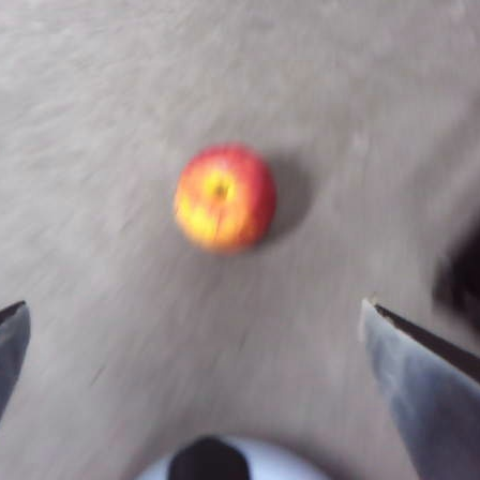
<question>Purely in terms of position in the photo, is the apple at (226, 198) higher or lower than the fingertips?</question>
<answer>higher</answer>
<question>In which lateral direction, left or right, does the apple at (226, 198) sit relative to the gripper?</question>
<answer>right</answer>
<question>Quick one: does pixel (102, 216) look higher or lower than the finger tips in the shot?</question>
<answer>higher</answer>
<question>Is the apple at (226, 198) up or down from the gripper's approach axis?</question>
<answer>down</answer>
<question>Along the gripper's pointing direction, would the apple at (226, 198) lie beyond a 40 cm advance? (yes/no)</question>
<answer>no</answer>
